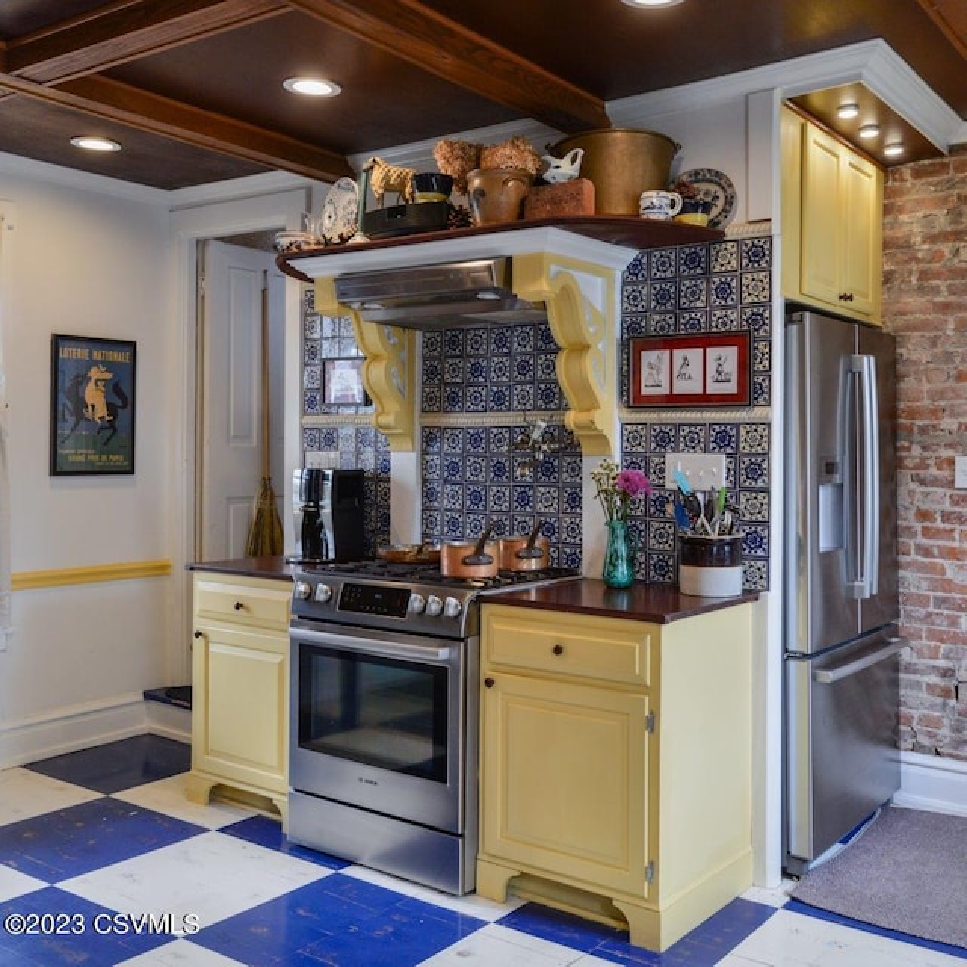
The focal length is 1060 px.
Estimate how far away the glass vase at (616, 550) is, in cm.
319.3
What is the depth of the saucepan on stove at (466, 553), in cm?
319.3
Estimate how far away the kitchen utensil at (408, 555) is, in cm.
361.6
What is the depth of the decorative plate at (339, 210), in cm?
366.0
